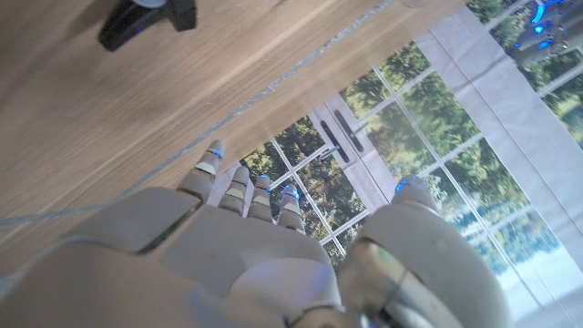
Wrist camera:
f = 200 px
(1) Tell me if the spot at [485, 109] is beyond 220 mm from the camera. Write 1 for yes and 0 for no.
Solution: 1
(2) Could you check if the spot at [354, 142] is closer to the camera than 400 mm? Write 1 for yes and 0 for no.
Solution: 0
(3) Give an estimate of the distance between the spot at [354, 142] and the spot at [168, 172]. No need to be exact.
Solution: around 430 mm
(4) Camera distance of the spot at [358, 77]? No need to be exact.
Solution: around 532 mm
